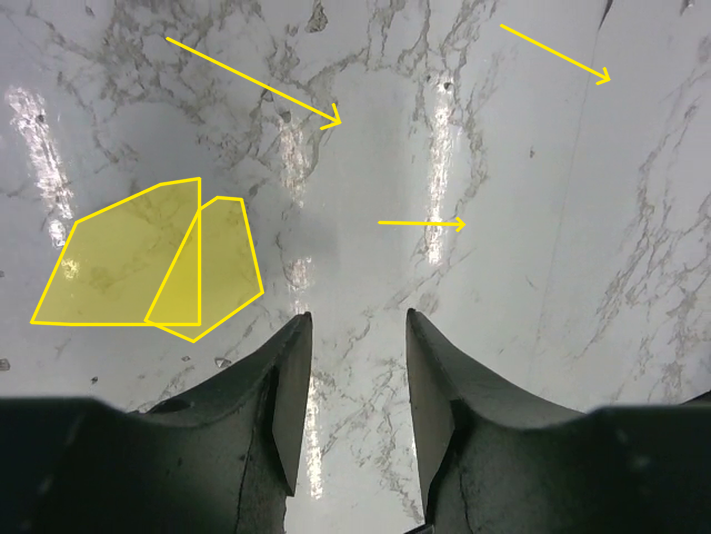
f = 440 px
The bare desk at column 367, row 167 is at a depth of 16.7 cm.
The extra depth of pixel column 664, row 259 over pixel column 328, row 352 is 8.8 cm.
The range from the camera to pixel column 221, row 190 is 14.8 cm.
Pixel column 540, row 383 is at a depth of 27.6 cm.
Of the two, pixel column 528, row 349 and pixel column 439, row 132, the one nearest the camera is pixel column 439, row 132.
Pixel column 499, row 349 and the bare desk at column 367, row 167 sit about 13.7 cm from each other.
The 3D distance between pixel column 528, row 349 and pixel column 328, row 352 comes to 13.0 cm.
